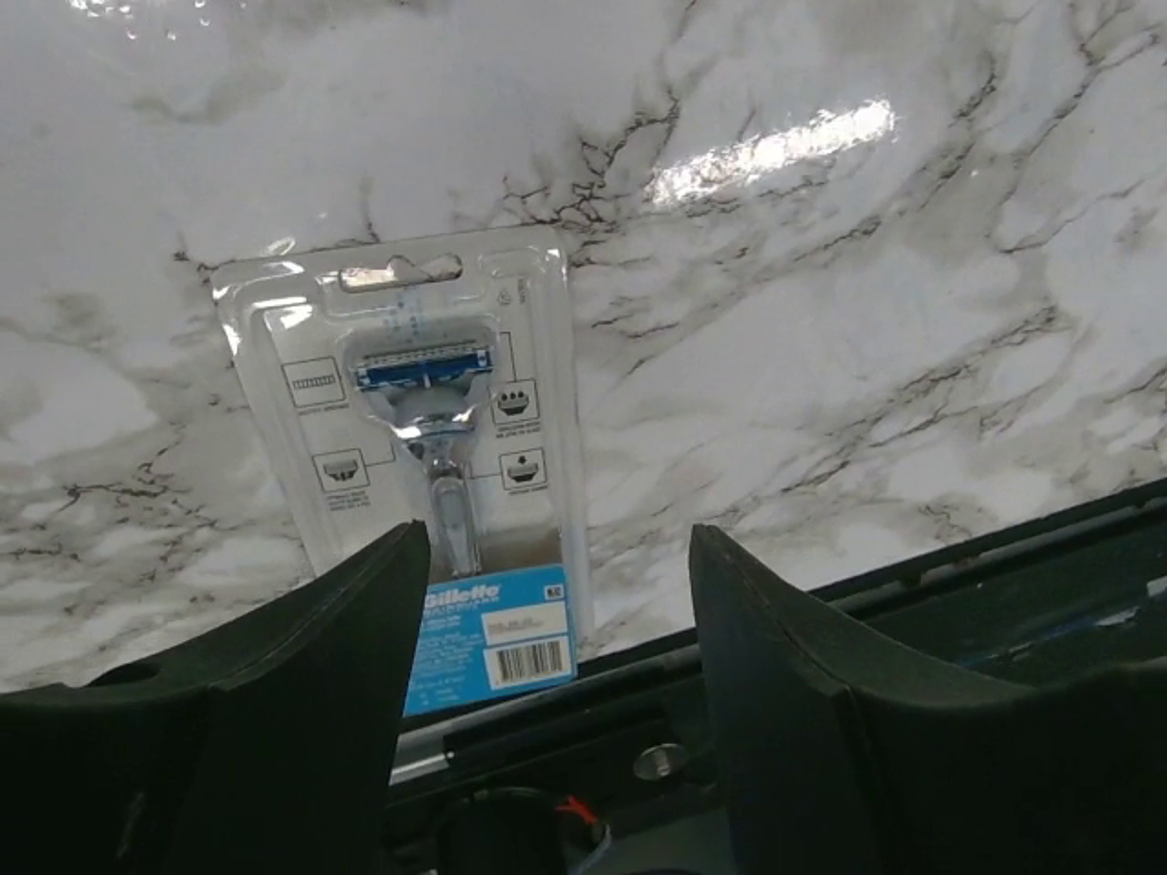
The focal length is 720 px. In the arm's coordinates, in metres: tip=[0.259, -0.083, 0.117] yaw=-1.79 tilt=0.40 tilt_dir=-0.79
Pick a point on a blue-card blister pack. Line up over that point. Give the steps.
Blue-card blister pack: at (407, 369)
Where the gripper would land: (500, 349)
Error right in the picture ≈ -0.030 m
Error up in the picture ≈ 0.000 m
Picture right, in the arm's axes = (cos(yaw), sin(yaw)) = (cos(-1.79), sin(-1.79)) = (-0.217, -0.976)
Picture up, in the arm's axes = (-sin(yaw), cos(yaw)) = (0.976, -0.217)
Move = error right * picture right + error up * picture up = -0.030 * (-0.217, -0.976) + 0.000 * (0.976, -0.217) = (0.007, 0.029) m
Target = tip + move = (0.259, -0.083) + (0.007, 0.029) = (0.266, -0.054) m
Length of the move = sqrt(0.007^2 + 0.029^2) = 0.030 m
Lined up to begin with (within 0.02 m)? 0.030 >= 0.02, so no
